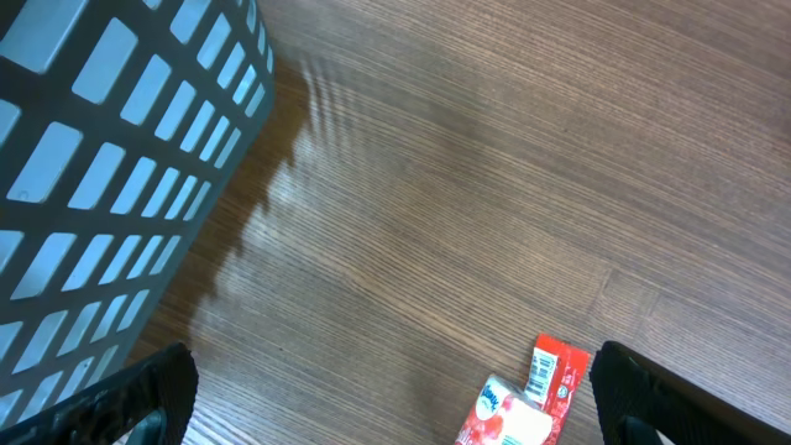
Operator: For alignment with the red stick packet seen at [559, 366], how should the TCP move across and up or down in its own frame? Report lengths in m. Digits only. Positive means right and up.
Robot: 0.110, -0.133
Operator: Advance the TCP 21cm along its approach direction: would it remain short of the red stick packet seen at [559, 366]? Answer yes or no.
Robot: No
